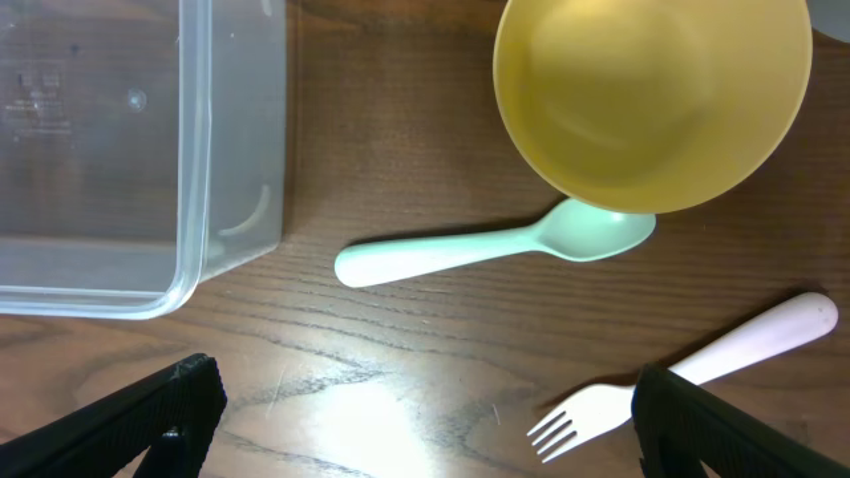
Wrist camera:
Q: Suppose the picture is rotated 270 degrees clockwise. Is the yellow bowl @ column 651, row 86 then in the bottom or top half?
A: top
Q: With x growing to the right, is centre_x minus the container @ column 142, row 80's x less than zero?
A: no
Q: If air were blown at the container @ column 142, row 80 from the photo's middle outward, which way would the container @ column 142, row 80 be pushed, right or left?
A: left
